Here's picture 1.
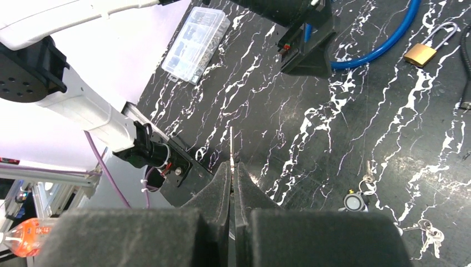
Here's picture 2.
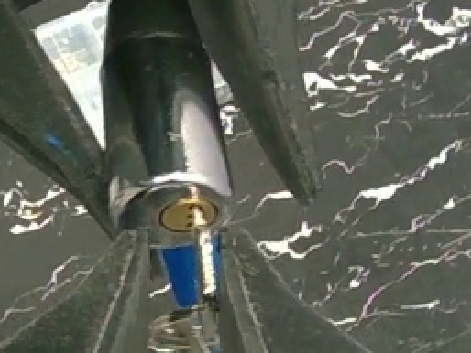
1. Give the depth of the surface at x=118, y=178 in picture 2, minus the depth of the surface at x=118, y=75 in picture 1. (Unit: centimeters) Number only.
-62.0
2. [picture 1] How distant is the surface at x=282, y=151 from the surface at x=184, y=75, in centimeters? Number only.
35.6
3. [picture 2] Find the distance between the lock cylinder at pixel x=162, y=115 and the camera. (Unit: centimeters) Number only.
15.6
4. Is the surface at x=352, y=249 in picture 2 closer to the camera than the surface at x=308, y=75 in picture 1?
no
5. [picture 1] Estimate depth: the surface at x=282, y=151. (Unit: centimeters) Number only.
45.2
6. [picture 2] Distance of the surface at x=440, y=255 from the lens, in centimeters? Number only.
60.8
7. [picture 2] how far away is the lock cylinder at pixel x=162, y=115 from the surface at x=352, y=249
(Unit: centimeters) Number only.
47.2
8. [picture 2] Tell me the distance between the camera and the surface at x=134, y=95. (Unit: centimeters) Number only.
16.0
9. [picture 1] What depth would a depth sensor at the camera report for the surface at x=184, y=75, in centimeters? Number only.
65.1
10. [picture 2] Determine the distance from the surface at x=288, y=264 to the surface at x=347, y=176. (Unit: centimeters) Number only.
9.4
